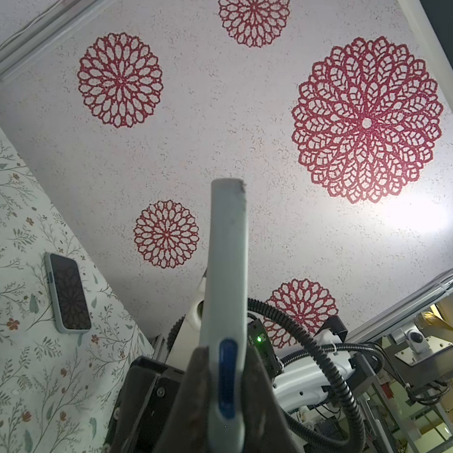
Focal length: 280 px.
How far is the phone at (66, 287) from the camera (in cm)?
50.3
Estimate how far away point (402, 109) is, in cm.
69.9
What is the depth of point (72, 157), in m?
0.693
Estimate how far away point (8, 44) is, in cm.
61.7
